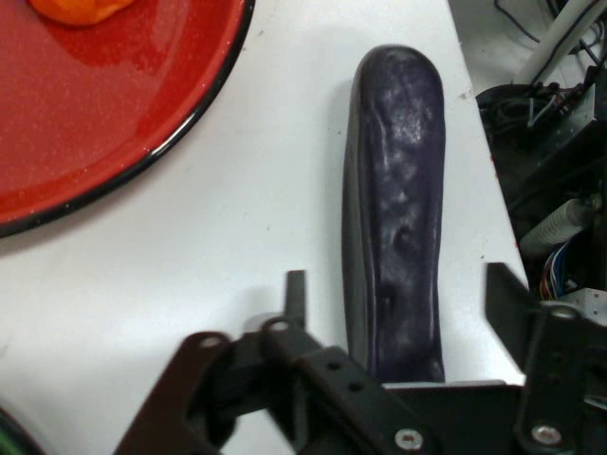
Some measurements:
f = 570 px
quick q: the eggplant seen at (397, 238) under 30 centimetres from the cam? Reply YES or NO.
YES

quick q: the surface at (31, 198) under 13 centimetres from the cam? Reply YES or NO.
NO

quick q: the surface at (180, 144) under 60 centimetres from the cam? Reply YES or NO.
YES

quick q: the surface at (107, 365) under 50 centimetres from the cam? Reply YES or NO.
YES

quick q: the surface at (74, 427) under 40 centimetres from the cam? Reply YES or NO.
YES

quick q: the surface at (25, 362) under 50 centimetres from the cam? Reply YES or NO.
YES

